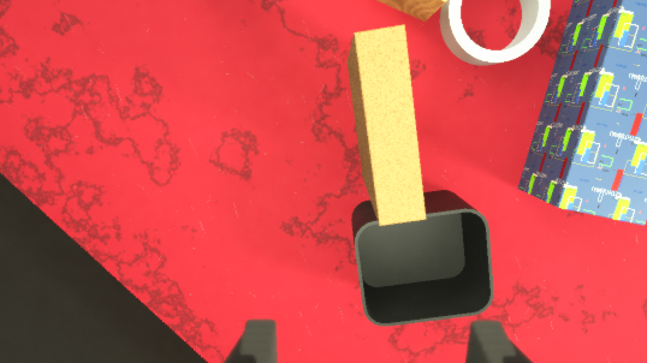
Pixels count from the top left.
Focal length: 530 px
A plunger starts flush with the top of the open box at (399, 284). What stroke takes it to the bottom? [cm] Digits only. 10.7
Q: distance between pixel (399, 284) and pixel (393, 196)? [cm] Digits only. 29.0
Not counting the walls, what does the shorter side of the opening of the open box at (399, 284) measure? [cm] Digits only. 10.2
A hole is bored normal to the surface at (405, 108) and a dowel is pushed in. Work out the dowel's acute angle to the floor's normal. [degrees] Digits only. 1
